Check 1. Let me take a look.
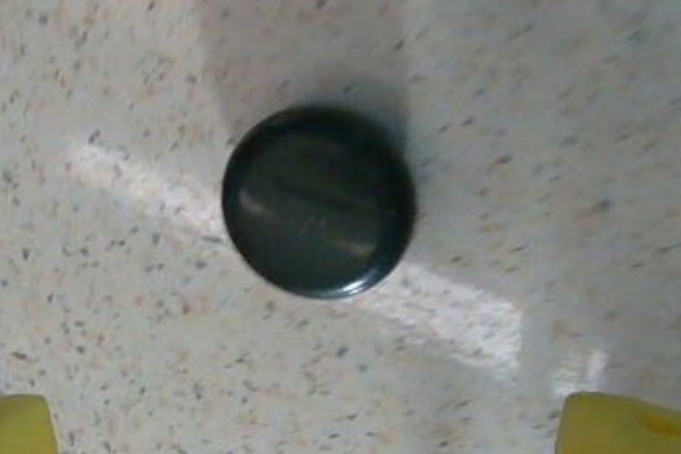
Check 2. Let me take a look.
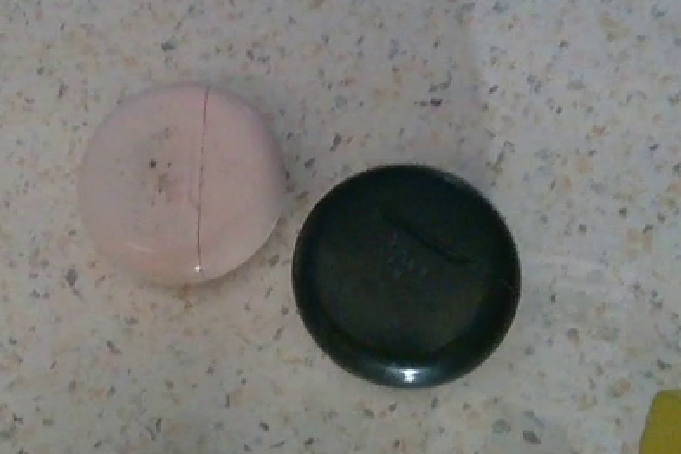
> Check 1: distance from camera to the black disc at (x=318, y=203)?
It's 16.4 cm away.
